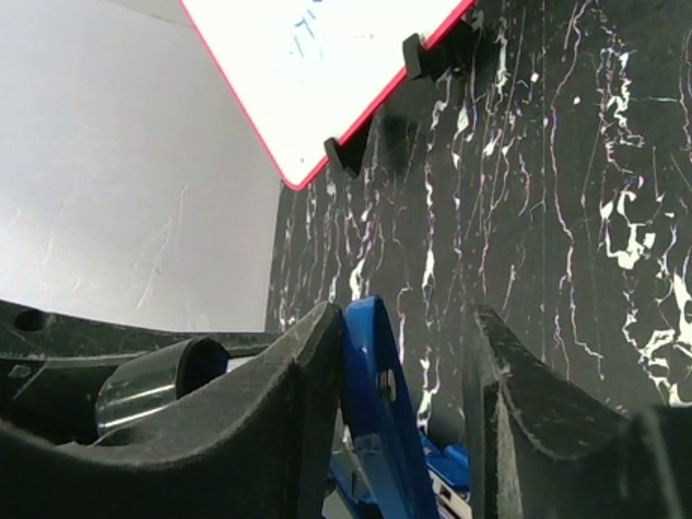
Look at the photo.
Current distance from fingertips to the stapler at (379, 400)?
approx. 1.9 cm
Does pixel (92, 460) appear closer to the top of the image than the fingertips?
no
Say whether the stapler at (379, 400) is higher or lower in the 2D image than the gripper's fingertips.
lower
